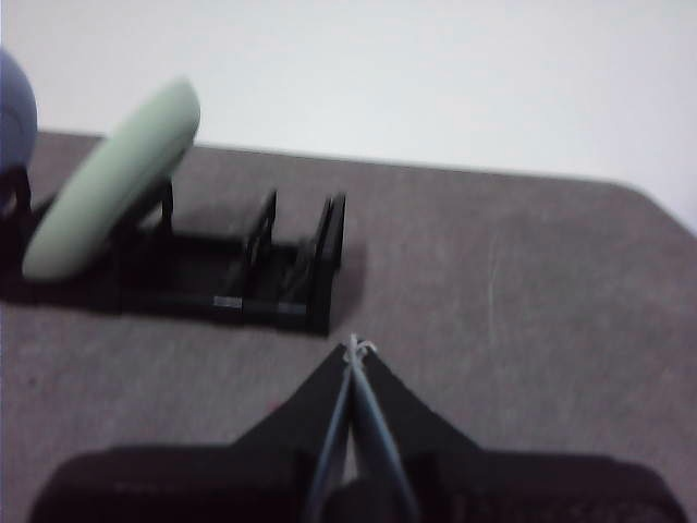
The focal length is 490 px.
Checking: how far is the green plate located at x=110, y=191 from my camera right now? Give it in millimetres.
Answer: 321 mm.
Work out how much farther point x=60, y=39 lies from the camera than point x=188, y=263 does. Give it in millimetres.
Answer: 257 mm.
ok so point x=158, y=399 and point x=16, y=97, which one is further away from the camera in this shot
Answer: Point x=16, y=97.
